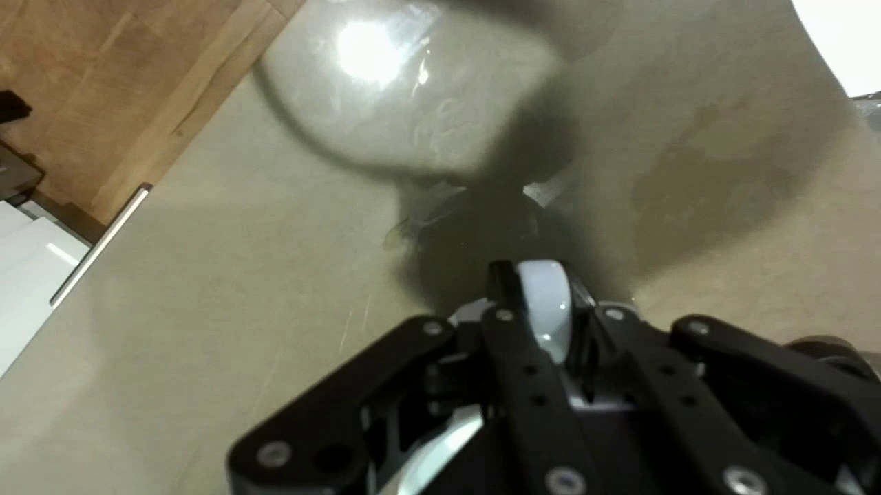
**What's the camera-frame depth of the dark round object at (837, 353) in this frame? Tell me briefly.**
23.7cm from the camera.

